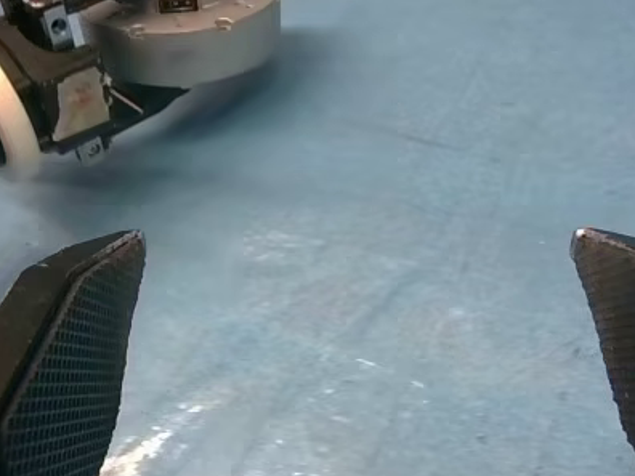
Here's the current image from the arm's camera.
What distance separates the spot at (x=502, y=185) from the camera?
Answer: 22.3 centimetres
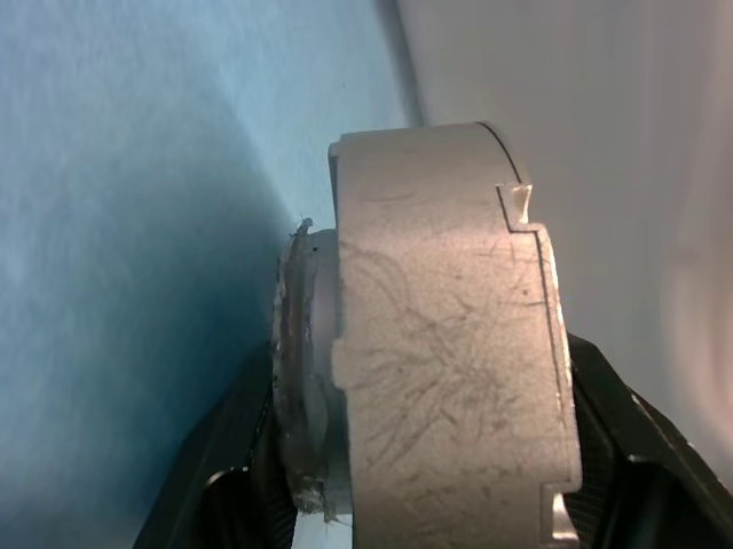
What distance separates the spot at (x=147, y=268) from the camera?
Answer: 7.9 centimetres
